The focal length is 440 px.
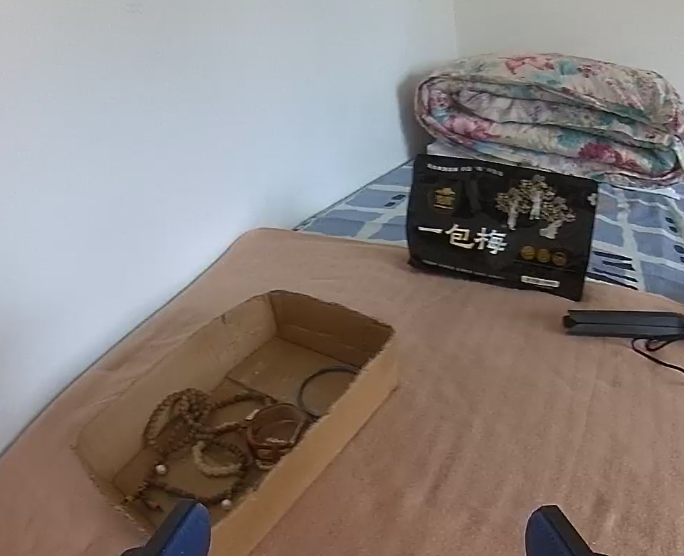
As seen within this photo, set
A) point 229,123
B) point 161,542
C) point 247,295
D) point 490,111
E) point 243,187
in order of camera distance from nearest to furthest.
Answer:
1. point 161,542
2. point 247,295
3. point 229,123
4. point 243,187
5. point 490,111

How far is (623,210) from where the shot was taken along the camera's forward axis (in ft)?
2.63

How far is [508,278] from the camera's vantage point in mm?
517

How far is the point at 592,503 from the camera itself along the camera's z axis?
25.3 cm

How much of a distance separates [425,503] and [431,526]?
2.0 cm

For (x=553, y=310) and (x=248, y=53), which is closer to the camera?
(x=553, y=310)

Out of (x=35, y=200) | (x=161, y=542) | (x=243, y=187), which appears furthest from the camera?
(x=243, y=187)

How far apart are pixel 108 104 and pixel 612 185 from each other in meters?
1.08

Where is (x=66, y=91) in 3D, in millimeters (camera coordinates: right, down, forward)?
(-336, -255, 434)

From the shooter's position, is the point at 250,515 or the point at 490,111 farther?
the point at 490,111

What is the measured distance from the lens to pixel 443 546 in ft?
0.81

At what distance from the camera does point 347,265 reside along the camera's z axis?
61.7 cm

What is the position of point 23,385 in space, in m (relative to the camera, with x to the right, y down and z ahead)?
(-0.396, 0.105, 0.427)

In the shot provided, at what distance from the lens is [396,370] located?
1.260 feet

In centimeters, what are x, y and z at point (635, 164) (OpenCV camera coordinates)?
(71.5, -33.1, 90.2)

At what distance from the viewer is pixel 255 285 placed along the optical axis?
1.974ft

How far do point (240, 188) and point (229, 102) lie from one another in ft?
0.49

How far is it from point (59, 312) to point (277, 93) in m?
0.52

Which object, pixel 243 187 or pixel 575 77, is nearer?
pixel 243 187

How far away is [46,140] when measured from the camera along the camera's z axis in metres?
0.43

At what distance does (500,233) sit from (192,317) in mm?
406

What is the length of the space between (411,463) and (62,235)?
1.568 feet

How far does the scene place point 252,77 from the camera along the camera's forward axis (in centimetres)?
69.7
